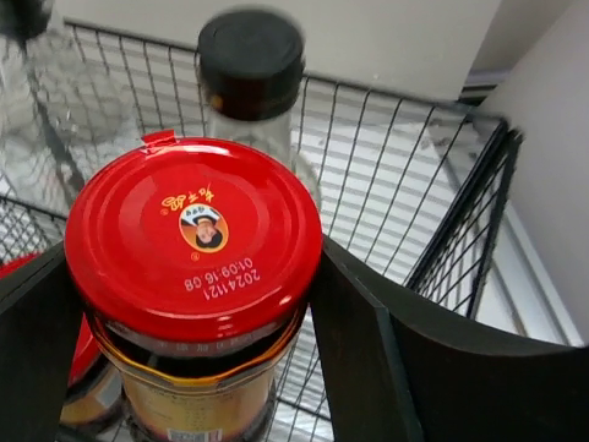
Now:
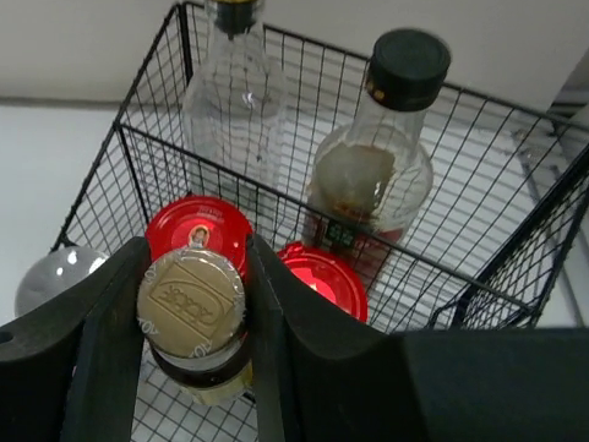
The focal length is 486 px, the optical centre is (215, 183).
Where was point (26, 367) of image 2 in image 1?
on the gripper
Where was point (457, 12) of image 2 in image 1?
[351, 0]
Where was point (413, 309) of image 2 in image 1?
hidden
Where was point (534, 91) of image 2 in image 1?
[442, 76]
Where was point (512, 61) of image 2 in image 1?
[416, 48]
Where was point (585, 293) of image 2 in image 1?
[519, 287]
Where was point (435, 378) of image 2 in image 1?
on the gripper
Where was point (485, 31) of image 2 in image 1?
[384, 17]
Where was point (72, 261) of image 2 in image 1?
out of view
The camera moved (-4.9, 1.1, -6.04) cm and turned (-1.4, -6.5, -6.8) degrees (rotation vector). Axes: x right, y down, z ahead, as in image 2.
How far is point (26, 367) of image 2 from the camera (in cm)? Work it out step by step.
Same point in image 1: it moves with the camera, so can't triangulate
Depth ≈ 5.4 cm
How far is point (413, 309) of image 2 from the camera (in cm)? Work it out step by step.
Same point in image 1: hidden, so can't triangulate
Depth ≈ 42.3 cm
